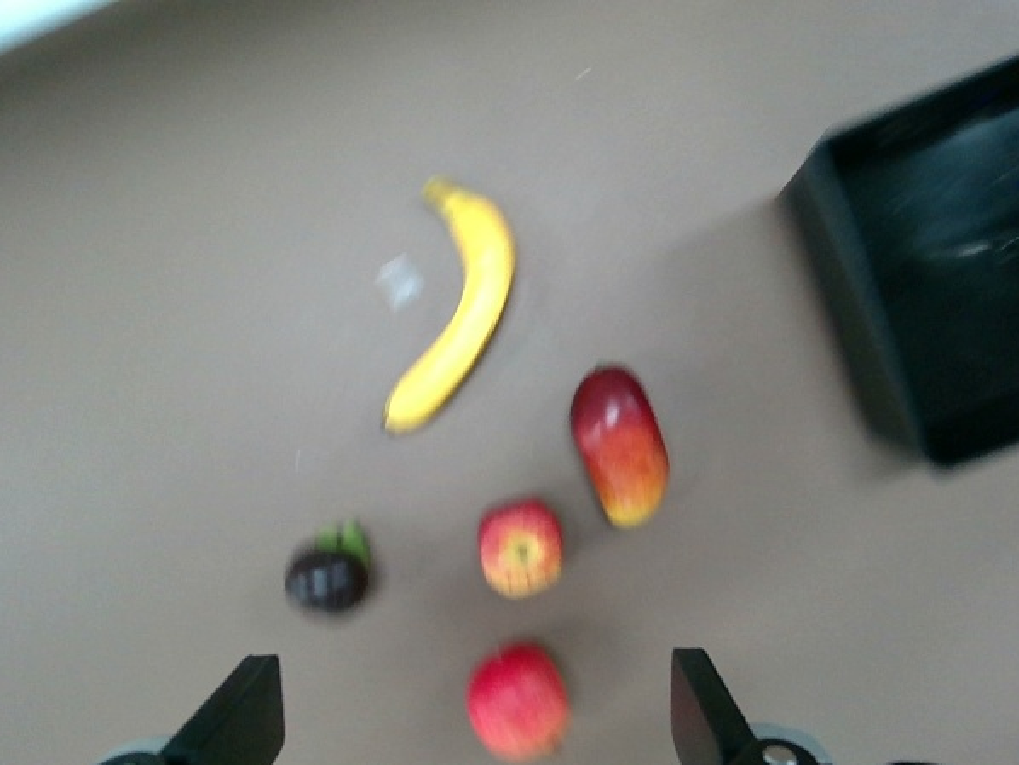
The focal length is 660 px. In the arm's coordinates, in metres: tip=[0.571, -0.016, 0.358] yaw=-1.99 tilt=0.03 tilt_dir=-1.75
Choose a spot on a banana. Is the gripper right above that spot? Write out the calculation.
Banana: pixel (474, 220)
Going straight down, the gripper lands at: (498, 457)
Offset right in the image ~ -0.013 m
Offset up in the image ~ 0.181 m
Image right, in the arm's axes = (cos(yaw), sin(yaw)) = (cos(-1.99), sin(-1.99)) = (-0.407, -0.913)
Image up, in the arm's axes = (-sin(yaw), cos(yaw)) = (0.913, -0.407)
Move = offset right * image right + offset up * image up = -0.013 * (-0.407, -0.913) + 0.181 * (0.913, -0.407) = (0.171, -0.062) m
Goal = tip + move = (0.571, -0.016) + (0.171, -0.062) = (0.742, -0.078) m
Distance to move = sqrt(0.171**2 + (-0.062)**2) = 0.182 m
Lined up (within 0.02 m)? 0.182 >= 0.02, so no
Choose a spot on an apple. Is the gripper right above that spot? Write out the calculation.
Apple: pixel (520, 707)
Going straight down, the gripper lands at: (498, 457)
Offset right in the image ~ 0.012 m
Offset up in the image ~ -0.177 m
Image right, in the arm's axes = (cos(yaw), sin(yaw)) = (cos(-1.99), sin(-1.99)) = (-0.407, -0.913)
Image up, in the arm's axes = (-sin(yaw), cos(yaw)) = (0.913, -0.407)
Move = offset right * image right + offset up * image up = 0.012 * (-0.407, -0.913) + (-0.177) * (0.913, -0.407) = (-0.166, 0.061) m
Goal = tip + move = (0.571, -0.016) + (-0.166, 0.061) = (0.405, 0.045) m
Distance to move = sqrt((-0.166)**2 + 0.061**2) = 0.177 m
Lined up (within 0.02 m)? 0.177 >= 0.02, so no
